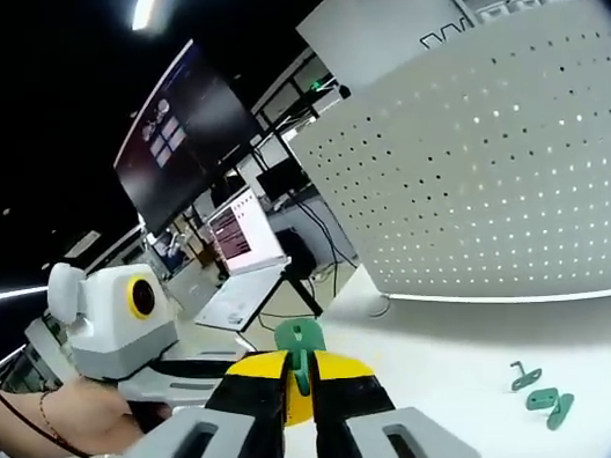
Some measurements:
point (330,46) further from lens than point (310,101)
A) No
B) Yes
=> A
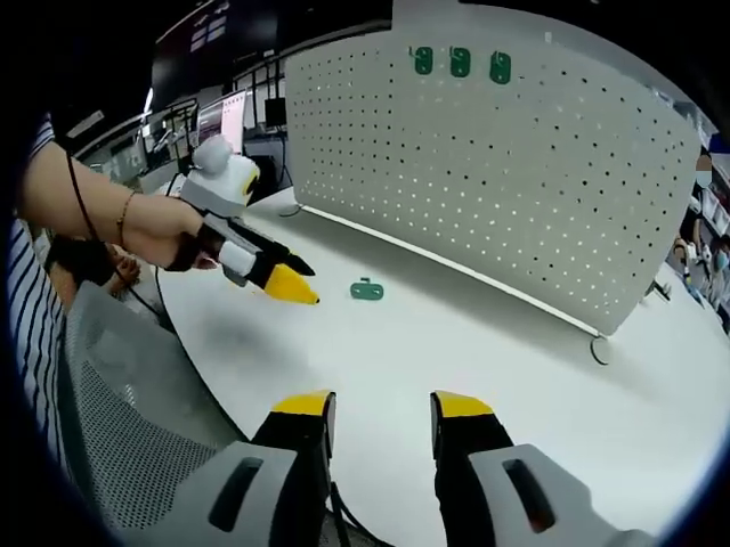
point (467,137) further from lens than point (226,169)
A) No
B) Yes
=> B
